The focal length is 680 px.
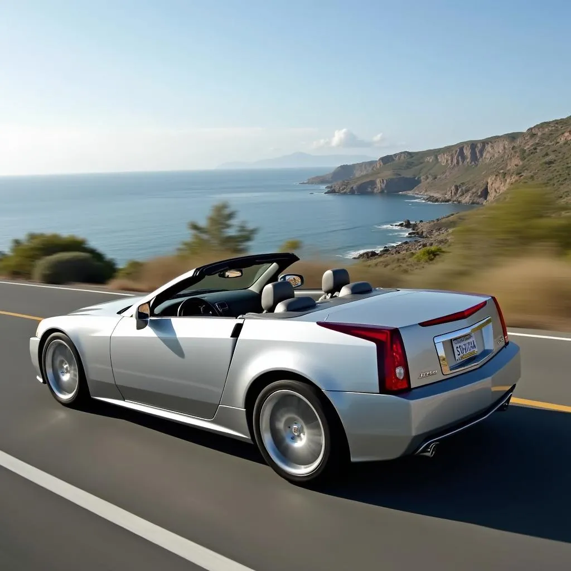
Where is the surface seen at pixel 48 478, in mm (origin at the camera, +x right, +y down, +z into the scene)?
(-1525, 1238, 4375)

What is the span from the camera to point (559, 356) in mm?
7180

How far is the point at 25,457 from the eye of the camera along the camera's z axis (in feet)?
15.6

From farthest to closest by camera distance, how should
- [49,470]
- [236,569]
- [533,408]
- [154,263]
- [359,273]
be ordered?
[154,263] > [359,273] > [533,408] > [49,470] > [236,569]

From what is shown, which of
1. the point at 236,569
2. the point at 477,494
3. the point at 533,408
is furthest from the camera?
the point at 533,408

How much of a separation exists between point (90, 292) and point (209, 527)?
12.0 m

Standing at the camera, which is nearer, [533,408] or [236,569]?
[236,569]

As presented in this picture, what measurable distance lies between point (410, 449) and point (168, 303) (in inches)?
95.3

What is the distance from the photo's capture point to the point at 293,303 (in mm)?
4336

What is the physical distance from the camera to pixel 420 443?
366 cm

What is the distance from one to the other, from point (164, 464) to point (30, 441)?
4.05 ft

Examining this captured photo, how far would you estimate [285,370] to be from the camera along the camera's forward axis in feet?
13.0

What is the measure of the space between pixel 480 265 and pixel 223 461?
845 cm

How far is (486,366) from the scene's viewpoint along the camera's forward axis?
4.16 m

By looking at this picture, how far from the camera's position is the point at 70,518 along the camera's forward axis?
3.77m

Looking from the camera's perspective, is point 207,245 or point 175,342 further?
point 207,245

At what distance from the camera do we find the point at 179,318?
482cm

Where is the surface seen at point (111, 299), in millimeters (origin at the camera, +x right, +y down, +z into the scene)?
(-3482, 273, 13602)

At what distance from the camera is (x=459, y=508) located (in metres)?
3.67

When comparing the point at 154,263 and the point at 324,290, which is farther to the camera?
the point at 154,263

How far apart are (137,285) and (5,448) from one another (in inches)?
439

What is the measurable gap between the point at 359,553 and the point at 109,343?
2.75 meters

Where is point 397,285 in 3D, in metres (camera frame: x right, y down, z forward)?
(2.10, -0.01, 12.77)
